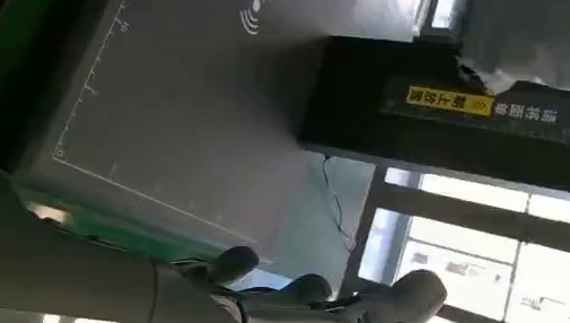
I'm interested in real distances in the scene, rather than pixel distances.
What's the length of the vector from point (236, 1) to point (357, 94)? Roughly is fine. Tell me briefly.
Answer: A string stretched from point (236, 1) to point (357, 94) would measure 20cm.
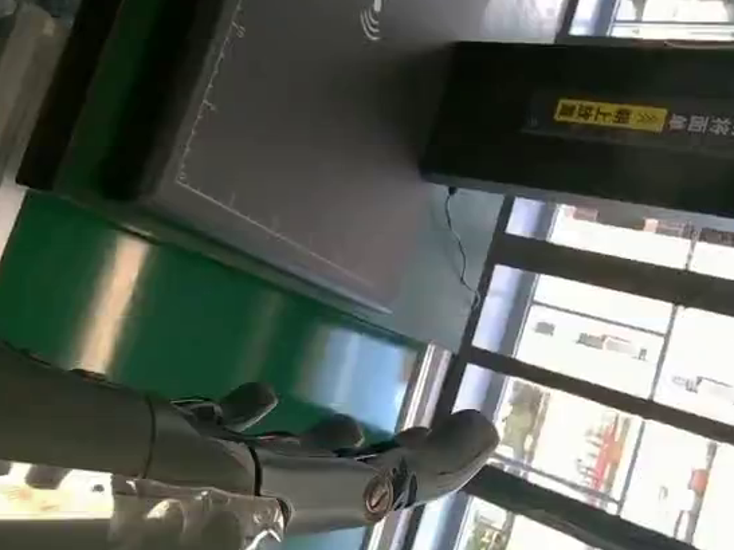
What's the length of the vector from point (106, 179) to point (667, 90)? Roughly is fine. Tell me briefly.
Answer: A string stretched from point (106, 179) to point (667, 90) would measure 47cm.
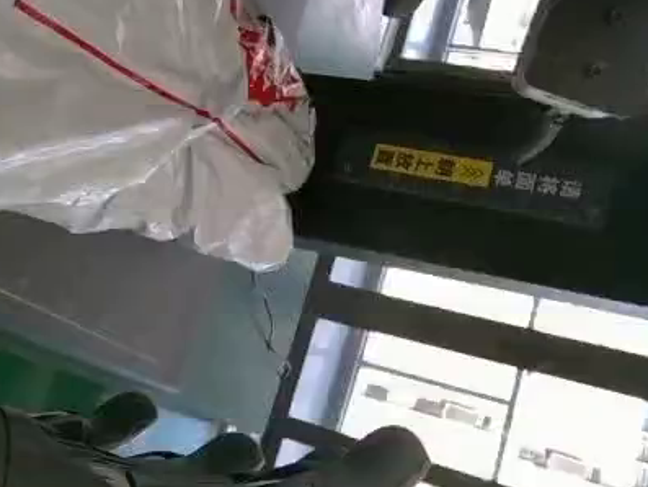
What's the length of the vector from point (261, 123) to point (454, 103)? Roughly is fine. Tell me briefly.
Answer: A string stretched from point (261, 123) to point (454, 103) would measure 18cm.
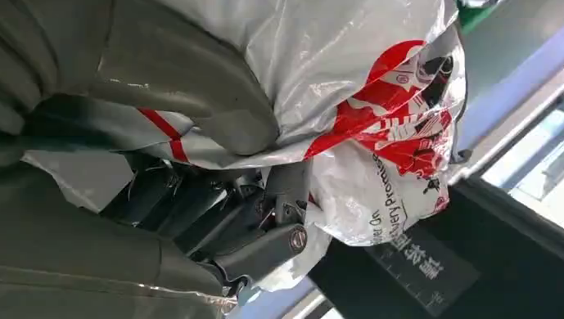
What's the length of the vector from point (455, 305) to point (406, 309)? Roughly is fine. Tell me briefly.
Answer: A string stretched from point (455, 305) to point (406, 309) would measure 3cm.
